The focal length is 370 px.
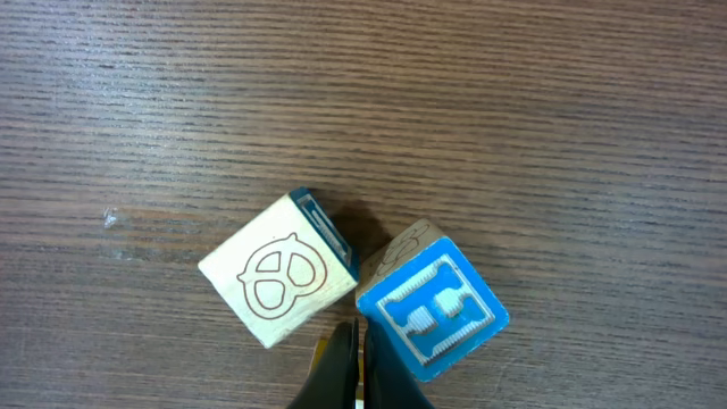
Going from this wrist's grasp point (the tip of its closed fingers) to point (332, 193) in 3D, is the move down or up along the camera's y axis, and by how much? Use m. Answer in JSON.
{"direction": "up", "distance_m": 0.038}

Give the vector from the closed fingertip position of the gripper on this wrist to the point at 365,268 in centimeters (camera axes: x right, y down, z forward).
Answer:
(0.2, -1.5, 1.9)

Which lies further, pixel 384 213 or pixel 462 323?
pixel 384 213

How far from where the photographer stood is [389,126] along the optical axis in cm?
11.8

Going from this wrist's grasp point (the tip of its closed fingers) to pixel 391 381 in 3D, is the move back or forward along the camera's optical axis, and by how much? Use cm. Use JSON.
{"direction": "back", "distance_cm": 3.2}

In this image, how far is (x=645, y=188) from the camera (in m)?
0.12

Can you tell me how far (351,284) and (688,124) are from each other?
12.1 centimetres

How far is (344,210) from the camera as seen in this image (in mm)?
122

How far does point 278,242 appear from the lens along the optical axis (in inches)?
3.60

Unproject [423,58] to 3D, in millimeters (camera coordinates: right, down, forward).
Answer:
(20, -46, 116)

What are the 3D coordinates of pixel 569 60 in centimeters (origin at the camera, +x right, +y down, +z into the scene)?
(6.7, -4.5, 11.6)

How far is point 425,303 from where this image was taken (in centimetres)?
9.4

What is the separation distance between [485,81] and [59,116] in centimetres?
13.8

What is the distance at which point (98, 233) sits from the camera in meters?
0.12

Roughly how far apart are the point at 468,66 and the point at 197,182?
0.312 feet

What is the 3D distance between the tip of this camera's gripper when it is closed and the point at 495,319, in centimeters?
3.6

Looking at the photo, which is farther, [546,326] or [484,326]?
[546,326]

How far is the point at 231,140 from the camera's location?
0.390 ft

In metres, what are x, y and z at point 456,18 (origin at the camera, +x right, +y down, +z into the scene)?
(0.030, -0.058, 0.114)

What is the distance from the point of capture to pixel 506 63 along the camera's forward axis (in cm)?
11.6

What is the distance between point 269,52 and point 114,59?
0.163 ft

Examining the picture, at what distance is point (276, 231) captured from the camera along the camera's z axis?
0.09 m

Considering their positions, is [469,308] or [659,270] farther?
[659,270]

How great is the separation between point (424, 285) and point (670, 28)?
0.11 metres

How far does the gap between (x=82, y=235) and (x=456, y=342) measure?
0.407 feet
